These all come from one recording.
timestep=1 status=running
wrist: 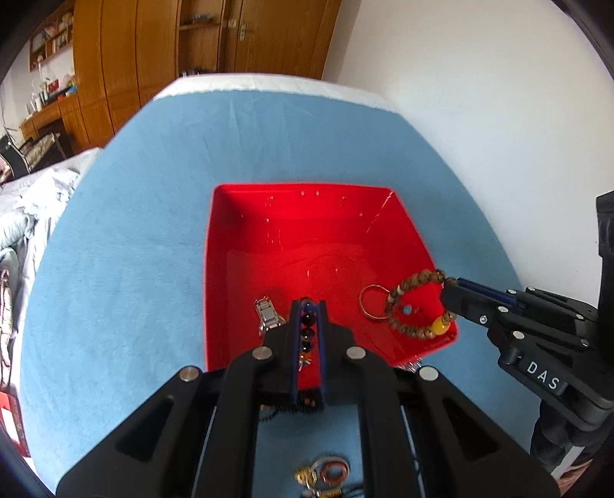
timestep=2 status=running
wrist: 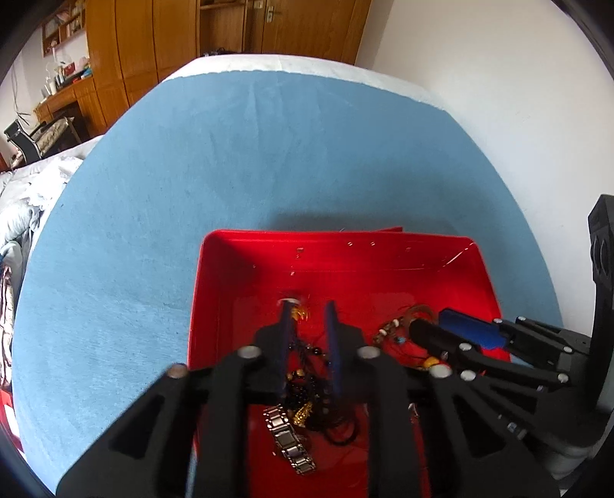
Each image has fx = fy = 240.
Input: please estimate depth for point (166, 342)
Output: Roughly 16.5cm.
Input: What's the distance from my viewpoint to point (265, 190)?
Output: Roughly 26.4cm.
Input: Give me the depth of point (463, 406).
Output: Roughly 5.0cm.
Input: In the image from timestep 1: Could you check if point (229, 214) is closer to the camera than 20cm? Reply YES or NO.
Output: NO.
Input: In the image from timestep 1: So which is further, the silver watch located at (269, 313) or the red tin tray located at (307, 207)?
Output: The red tin tray.
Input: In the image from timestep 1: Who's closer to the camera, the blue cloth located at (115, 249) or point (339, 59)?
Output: The blue cloth located at (115, 249).
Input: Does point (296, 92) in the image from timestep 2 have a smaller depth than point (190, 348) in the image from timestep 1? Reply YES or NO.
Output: NO.
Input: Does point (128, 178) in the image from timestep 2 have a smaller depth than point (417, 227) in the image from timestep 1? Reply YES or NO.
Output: YES.
